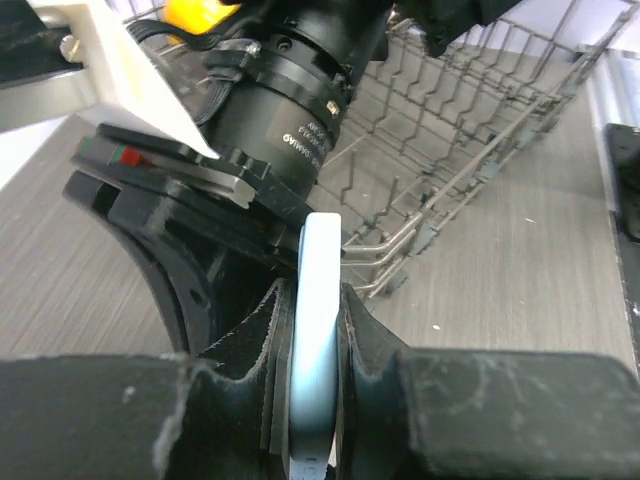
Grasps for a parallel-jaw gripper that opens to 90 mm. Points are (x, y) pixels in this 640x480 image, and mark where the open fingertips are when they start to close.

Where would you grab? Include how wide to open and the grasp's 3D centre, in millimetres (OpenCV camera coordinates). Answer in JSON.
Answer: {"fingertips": [[489, 103], [506, 116]], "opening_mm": 31, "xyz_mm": [242, -181, 535]}

